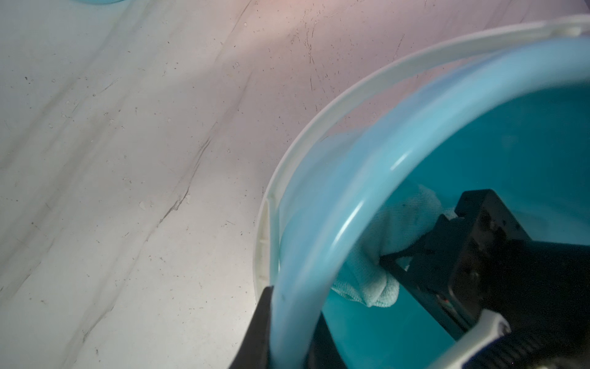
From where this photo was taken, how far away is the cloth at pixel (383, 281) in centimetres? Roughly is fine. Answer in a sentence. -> In camera coordinates, the cloth at pixel (383, 281) has a depth of 19 cm.
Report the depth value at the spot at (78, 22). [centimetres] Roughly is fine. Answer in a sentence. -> Relative to the camera, the spot at (78, 22) sits at a depth of 27 cm.
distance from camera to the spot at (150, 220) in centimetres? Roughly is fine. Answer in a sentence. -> The spot at (150, 220) has a depth from the camera of 26 cm.
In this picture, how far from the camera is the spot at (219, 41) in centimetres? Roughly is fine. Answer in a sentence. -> The spot at (219, 41) has a depth from the camera of 28 cm.
